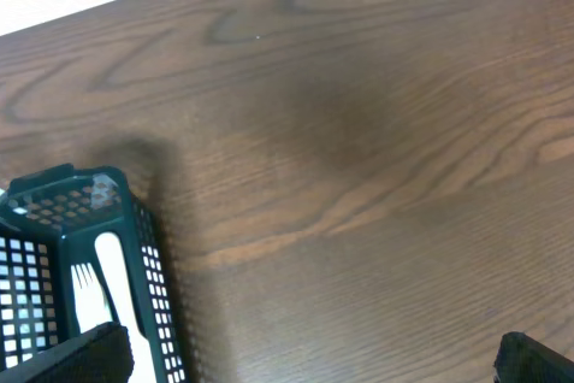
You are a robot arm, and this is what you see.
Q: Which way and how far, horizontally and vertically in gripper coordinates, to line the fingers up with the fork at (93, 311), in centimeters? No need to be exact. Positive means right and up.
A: (-20, -16)
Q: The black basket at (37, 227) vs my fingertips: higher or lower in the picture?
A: higher
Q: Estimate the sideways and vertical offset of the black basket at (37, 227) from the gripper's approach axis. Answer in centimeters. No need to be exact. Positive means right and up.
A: (-25, -9)
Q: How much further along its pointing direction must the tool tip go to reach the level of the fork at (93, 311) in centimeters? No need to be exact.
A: 22
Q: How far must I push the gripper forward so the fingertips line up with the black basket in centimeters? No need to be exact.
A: 24
